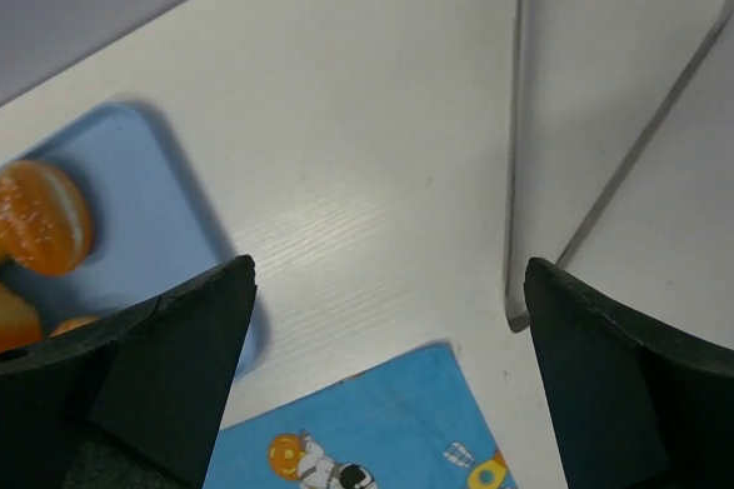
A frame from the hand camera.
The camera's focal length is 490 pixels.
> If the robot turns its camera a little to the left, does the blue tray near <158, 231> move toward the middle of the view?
yes
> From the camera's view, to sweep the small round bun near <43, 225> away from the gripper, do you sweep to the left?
yes
